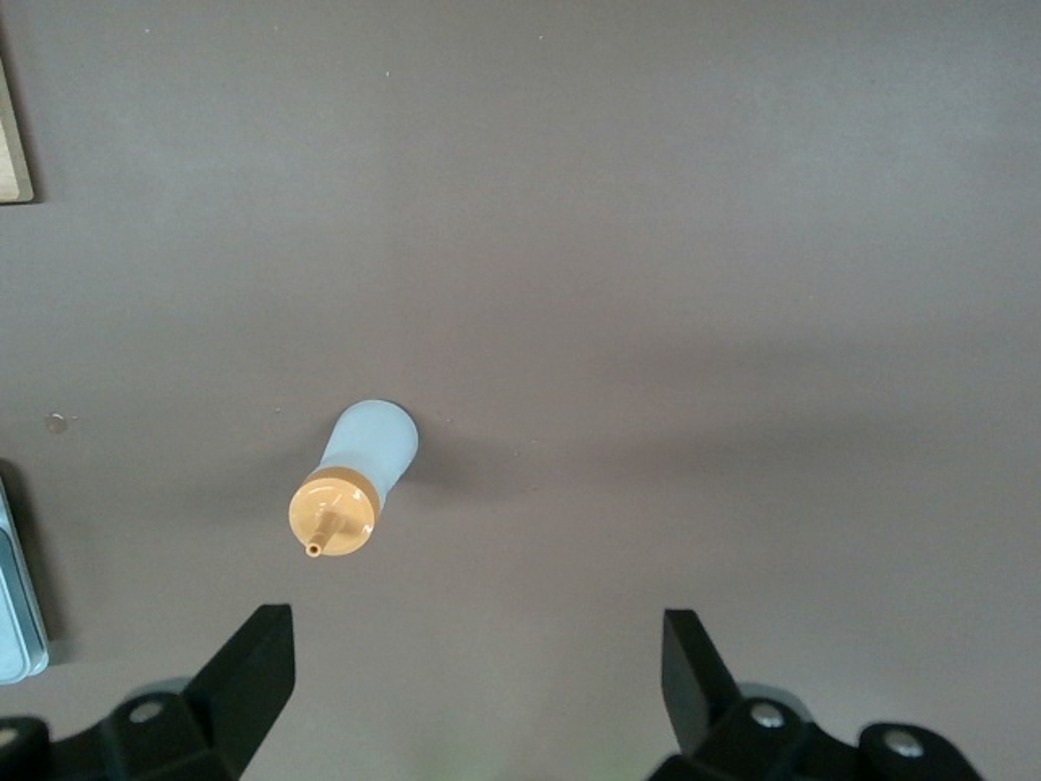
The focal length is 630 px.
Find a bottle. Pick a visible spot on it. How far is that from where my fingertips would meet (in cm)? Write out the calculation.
Where the fingertips would meet: at (482, 622), depth ≈ 16.4 cm
Bottle: at (374, 443), depth ≈ 45.9 cm
Forward = object depth - fingertip depth = 45.9 - 16.4 = 29.5 cm
Right of the fingertips ≈ -9.8 cm
Down from the fingertips ≈ -2.3 cm
Total distance = sqrt(forward^2 + right^2 + down^2) = sqrt(29.5^2 + (-9.8)^2 + (-2.3)^2) = 31.2 cm
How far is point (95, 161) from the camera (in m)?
0.48
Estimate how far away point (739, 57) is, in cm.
47.7
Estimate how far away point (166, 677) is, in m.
0.59
